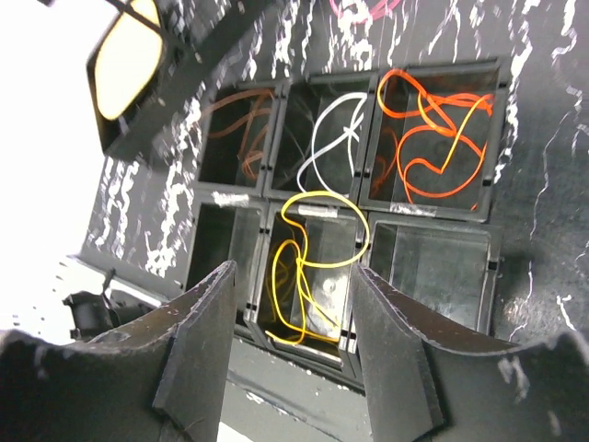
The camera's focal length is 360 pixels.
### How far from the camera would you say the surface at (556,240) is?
Depth: 34.7 cm.

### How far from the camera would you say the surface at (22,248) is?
Depth: 70.8 cm.

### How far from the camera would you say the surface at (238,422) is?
Depth: 49.1 cm.

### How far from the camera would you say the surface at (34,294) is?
Depth: 74.5 cm.

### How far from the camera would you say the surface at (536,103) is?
Depth: 37.1 cm.

